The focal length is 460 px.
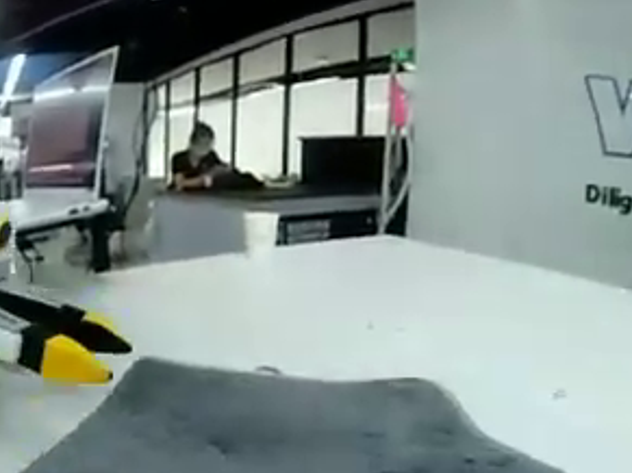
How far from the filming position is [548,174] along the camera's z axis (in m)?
2.42

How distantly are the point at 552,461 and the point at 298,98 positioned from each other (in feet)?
15.23

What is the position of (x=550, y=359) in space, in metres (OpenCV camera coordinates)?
(0.257, 0.125, 0.443)

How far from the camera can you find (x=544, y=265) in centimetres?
247.4

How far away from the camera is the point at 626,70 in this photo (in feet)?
6.61

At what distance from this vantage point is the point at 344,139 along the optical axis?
3.81 m

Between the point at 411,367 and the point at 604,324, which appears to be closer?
the point at 411,367

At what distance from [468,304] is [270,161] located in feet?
14.84

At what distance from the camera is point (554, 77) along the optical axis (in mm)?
2311

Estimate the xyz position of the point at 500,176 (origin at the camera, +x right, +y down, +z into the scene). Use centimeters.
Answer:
(109.8, -38.6, 260.2)

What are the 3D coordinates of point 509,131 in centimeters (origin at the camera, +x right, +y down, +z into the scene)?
(113.6, -65.9, 253.2)

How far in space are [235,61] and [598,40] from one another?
4186mm

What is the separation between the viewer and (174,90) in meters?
6.21

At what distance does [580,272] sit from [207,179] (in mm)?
2443

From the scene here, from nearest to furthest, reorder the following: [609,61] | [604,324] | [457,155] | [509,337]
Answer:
1. [509,337]
2. [604,324]
3. [609,61]
4. [457,155]

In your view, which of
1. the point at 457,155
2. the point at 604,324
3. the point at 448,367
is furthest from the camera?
the point at 457,155

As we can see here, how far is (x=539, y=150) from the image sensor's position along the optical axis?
2.43 metres

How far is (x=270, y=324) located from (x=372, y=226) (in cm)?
256.1

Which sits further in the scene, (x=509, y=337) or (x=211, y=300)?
(x=211, y=300)

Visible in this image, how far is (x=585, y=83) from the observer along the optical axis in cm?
219.9

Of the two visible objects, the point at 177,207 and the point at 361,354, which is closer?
the point at 361,354

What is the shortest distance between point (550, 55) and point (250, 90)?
356.8 cm

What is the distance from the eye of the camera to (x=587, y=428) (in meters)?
0.30
